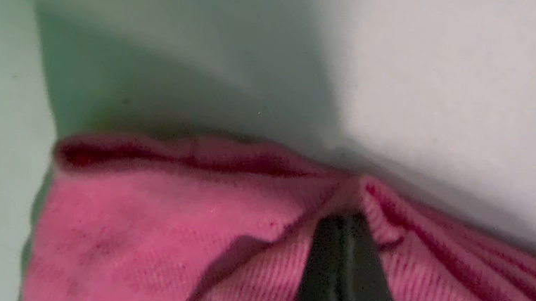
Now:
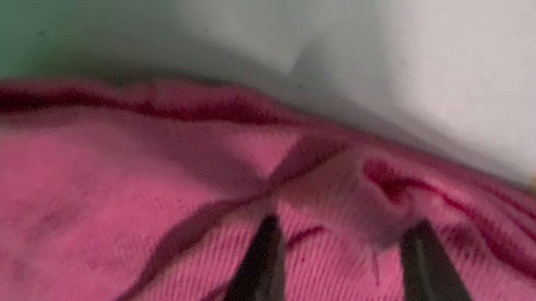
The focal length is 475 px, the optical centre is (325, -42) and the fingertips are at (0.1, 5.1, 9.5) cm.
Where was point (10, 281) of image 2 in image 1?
[64, 296]
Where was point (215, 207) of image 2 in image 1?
[247, 246]
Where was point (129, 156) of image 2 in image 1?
[173, 199]
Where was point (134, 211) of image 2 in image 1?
[173, 244]
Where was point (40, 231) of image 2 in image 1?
[92, 256]
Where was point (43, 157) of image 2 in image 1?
[97, 194]
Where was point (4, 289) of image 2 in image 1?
out of view
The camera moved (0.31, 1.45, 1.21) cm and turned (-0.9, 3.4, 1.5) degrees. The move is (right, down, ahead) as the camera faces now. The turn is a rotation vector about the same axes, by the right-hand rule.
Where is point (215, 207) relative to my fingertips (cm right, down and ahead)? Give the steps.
Match in image 1: (247, 246)
Lens distortion: small, but non-square pixels can throw off triangulation
Depth ≈ 9.3 cm
Right of the camera ≈ -2.2 cm
Down from the camera ≈ 4.6 cm
From the fingertips = (right, down, depth) - fingertips = (-2.2, 4.6, 9.3) - (0.1, 5.1, 9.5) = (-2.3, -0.5, -0.2) cm
Between the fingers? maybe
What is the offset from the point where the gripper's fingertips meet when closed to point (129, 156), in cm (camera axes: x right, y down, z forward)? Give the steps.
Match in image 1: (173, 199)
Lens distortion: small, but non-square pixels can throw off triangulation
Depth ≈ 8.6 cm
Right of the camera ≈ -3.6 cm
Down from the camera ≈ 3.4 cm
From the fingertips = (right, down, depth) - fingertips = (-3.6, 3.4, 8.6) - (0.1, 5.1, 9.5) = (-3.7, -1.7, -0.9) cm
Between the fingers? no
